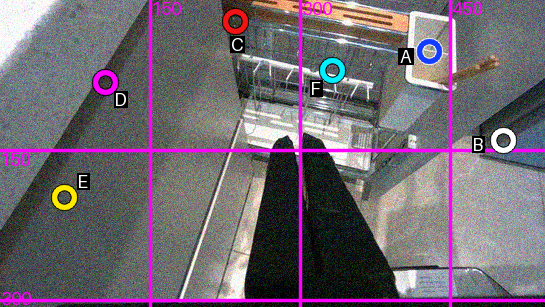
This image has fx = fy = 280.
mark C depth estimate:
515 mm.
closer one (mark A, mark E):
Mark E.
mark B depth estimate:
862 mm.
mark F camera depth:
594 mm.
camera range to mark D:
177 mm.
